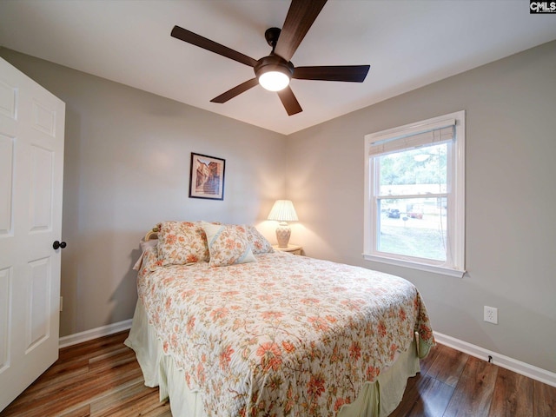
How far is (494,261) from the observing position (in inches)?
75.3

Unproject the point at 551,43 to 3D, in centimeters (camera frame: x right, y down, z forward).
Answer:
(205, -124, 169)

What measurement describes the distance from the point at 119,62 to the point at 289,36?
5.48ft

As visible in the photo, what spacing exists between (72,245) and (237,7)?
7.87 ft

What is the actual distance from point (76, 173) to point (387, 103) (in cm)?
329

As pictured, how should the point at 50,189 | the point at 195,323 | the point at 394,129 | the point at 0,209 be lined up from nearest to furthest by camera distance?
the point at 195,323 < the point at 0,209 < the point at 50,189 < the point at 394,129

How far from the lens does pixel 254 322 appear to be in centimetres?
100

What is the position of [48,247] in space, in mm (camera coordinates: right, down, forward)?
(-1750, 294, 1718)

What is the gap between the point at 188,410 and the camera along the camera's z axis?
112cm

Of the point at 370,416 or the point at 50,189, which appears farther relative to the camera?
the point at 50,189

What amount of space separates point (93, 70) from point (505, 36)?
3.44m

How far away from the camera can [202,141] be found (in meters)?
2.88

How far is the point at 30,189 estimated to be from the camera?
62.3 inches

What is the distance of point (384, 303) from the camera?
4.45 feet

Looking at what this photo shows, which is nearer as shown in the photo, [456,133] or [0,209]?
[0,209]

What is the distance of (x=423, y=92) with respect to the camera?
2.32 m

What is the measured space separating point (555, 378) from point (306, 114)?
3.28 m

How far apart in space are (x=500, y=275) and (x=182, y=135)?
3.43 m

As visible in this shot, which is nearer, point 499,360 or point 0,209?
point 0,209

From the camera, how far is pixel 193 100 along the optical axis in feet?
8.71

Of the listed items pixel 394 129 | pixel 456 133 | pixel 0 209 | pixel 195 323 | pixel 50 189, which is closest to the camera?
pixel 195 323

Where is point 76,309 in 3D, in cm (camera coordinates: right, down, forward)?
(-188, 94, 210)

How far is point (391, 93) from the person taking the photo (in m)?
2.47
